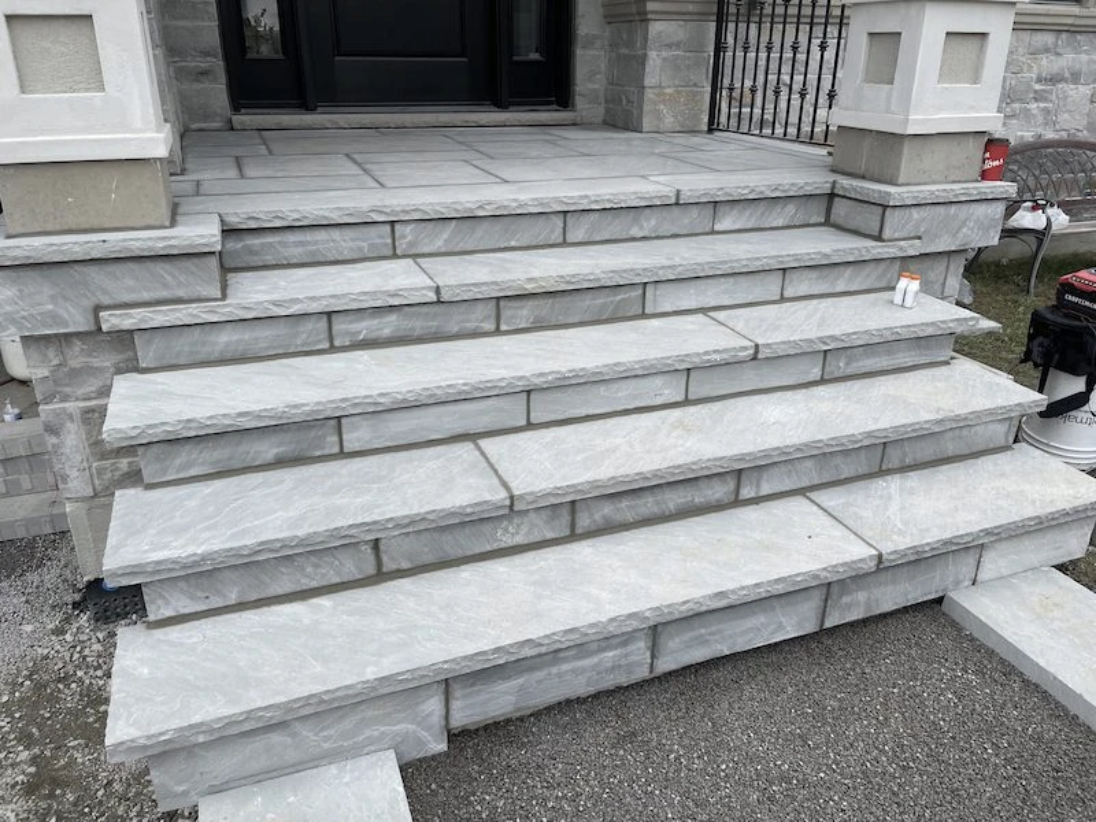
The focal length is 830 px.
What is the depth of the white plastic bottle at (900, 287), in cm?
311.9
